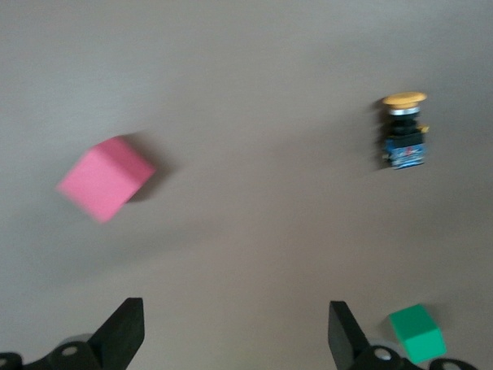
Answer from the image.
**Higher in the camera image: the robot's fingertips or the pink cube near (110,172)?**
the pink cube near (110,172)

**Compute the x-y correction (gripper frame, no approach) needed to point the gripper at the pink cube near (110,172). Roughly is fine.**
137mm to the left, 75mm up

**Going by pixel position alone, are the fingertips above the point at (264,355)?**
yes

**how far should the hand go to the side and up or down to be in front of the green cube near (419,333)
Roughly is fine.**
225mm to the right, 138mm down

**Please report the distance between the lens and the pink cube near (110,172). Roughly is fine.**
317mm

